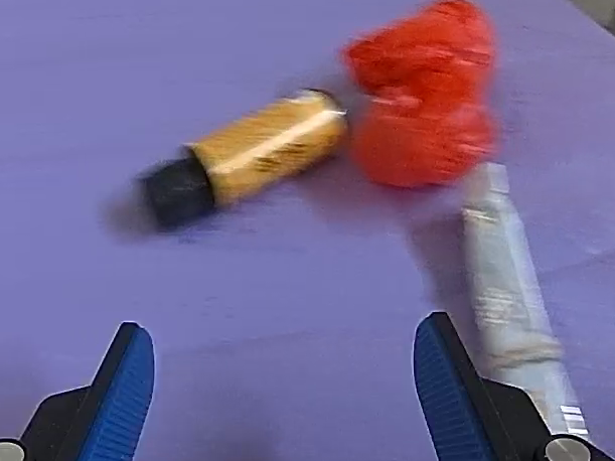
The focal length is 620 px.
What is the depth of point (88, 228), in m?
0.191
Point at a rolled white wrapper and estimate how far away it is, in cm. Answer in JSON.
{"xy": [511, 303], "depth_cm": 15.9}
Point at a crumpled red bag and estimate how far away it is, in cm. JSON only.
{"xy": [421, 107], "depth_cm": 19.3}
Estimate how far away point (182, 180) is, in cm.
18.5
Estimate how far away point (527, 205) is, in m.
0.205
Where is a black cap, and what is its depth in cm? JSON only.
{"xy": [180, 193], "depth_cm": 18.4}
